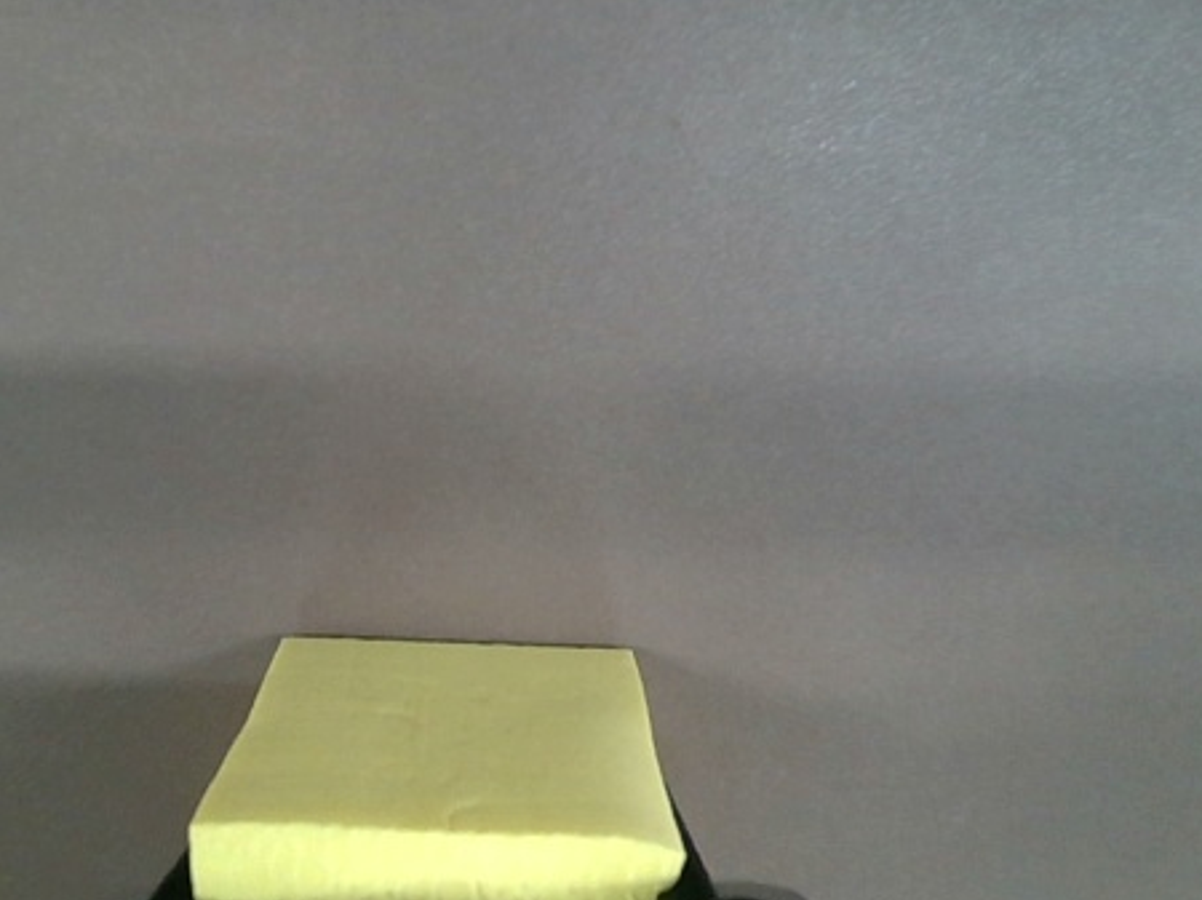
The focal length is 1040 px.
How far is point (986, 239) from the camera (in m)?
0.175
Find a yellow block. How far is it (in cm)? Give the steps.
Pixel: (436, 845)
Edges: (193, 860), (679, 866)
Size in the image = √((679 − 193)² + (866 − 860)²) = 486 px
Real size ≈ 5.8 cm
Distance from the camera = focal length × real size / size in the image = 1040 × 5.8 / 486 = 12.4 cm
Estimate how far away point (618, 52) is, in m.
0.168
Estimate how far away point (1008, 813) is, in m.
0.193
